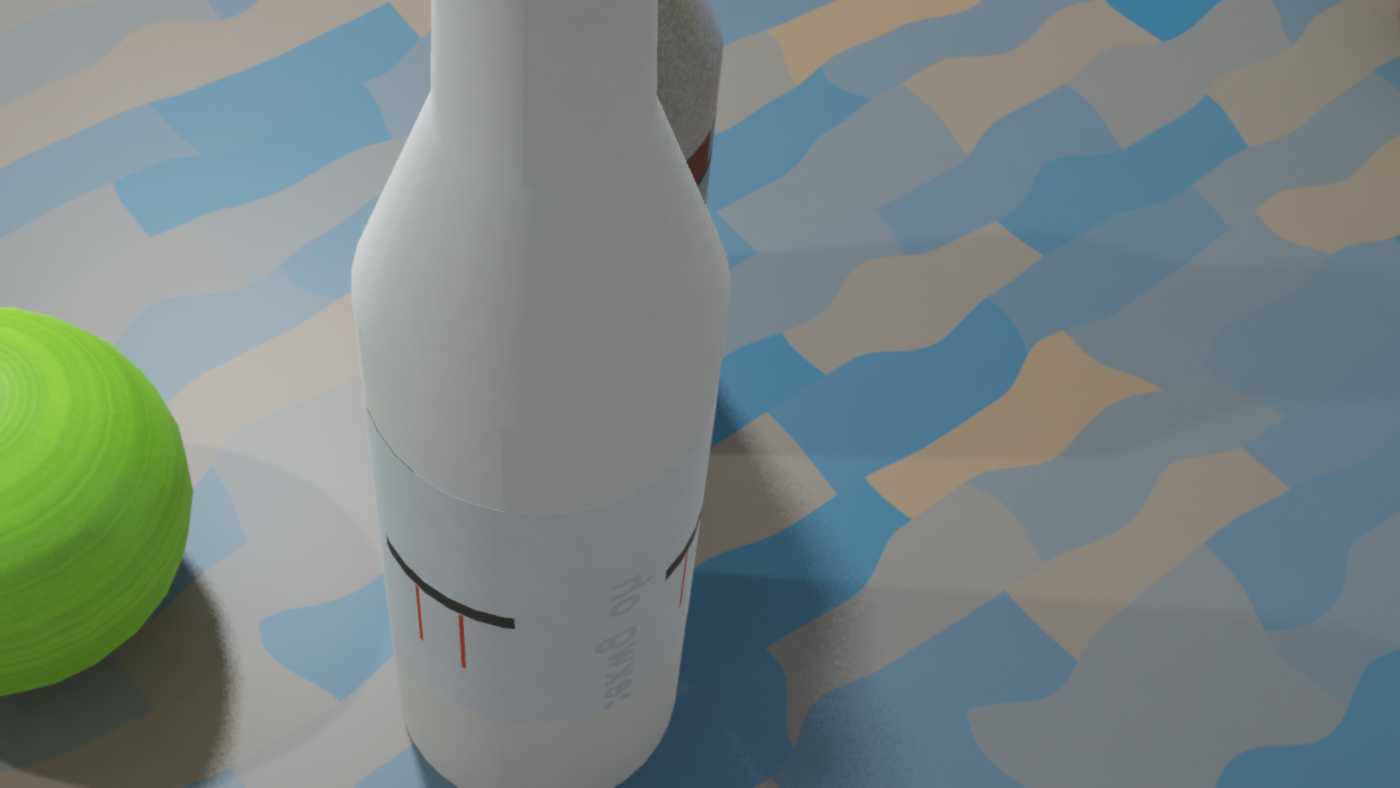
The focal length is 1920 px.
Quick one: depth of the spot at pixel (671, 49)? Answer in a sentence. The camera is separated from the spot at pixel (671, 49) by 14 in.
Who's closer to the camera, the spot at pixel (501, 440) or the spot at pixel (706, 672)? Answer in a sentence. In the depth comparison of the spot at pixel (501, 440) and the spot at pixel (706, 672), the closer one is the spot at pixel (501, 440).
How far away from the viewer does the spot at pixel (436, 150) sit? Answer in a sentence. The range from the camera to the spot at pixel (436, 150) is 11 in.
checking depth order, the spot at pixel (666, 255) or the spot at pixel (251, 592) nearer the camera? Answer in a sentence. Of the spot at pixel (251, 592) and the spot at pixel (666, 255), the one nearer the lens is the spot at pixel (666, 255).
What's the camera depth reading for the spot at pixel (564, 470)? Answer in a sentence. The photo places the spot at pixel (564, 470) at a depth of 12 in.
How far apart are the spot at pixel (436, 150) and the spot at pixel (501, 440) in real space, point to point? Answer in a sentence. The distance of the spot at pixel (436, 150) from the spot at pixel (501, 440) is about 2 in.
